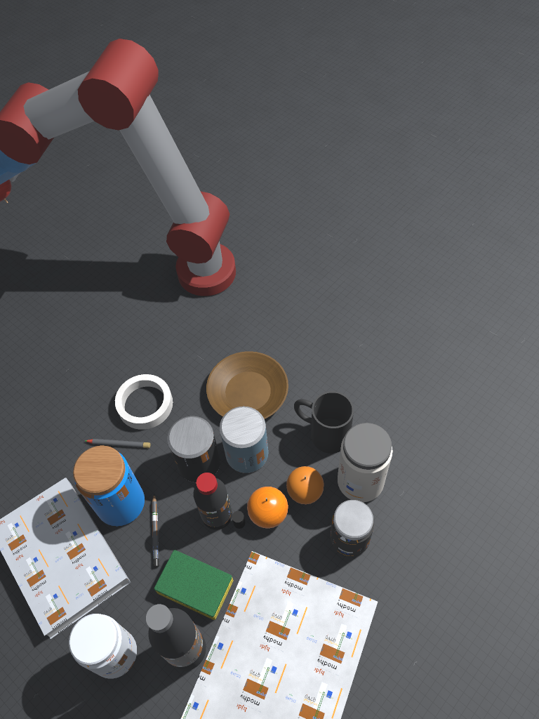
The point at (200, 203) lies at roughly 1.217m from the camera.
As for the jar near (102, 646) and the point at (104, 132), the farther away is the point at (104, 132).
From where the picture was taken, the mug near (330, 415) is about 1.195m away.
